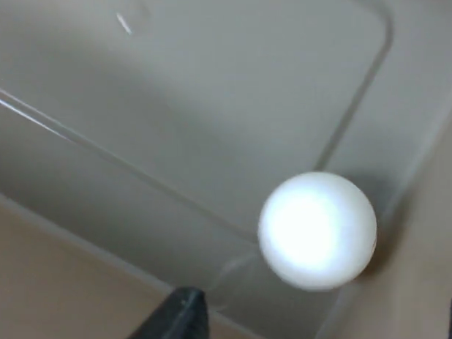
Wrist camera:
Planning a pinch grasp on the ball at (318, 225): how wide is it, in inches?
1.5 in
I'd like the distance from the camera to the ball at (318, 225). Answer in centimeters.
21.2 cm
